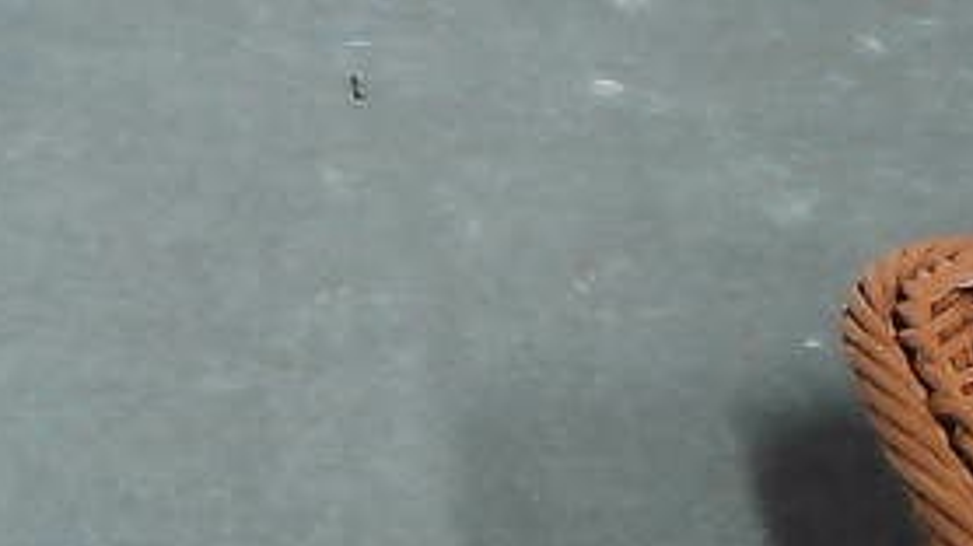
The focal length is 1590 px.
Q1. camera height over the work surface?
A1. The camera is at 8.4in.

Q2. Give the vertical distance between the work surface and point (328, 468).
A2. It's 0.0in up.

